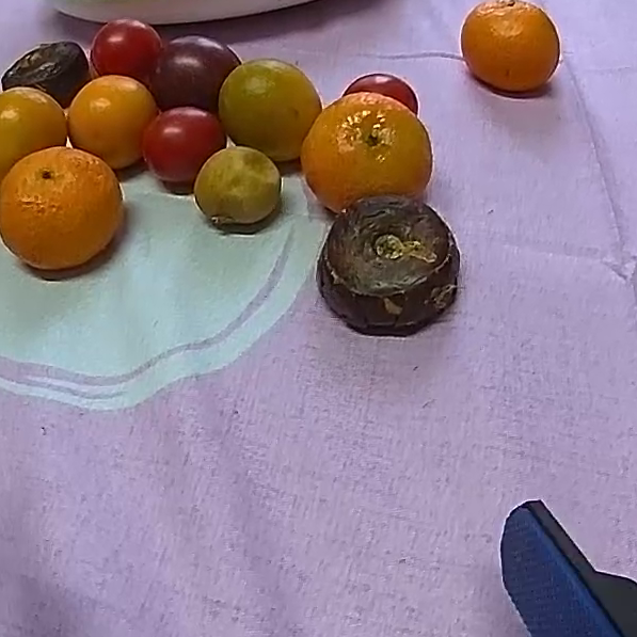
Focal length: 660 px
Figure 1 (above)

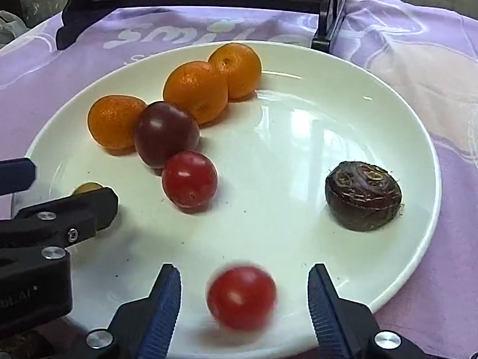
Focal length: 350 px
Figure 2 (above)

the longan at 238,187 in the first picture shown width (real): 30 millimetres.
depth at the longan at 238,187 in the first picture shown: 211 millimetres.
